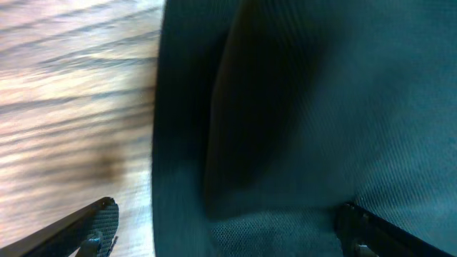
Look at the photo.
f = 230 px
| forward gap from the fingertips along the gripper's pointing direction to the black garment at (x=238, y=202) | 1.2cm. |
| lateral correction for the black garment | Right 0.5cm. |
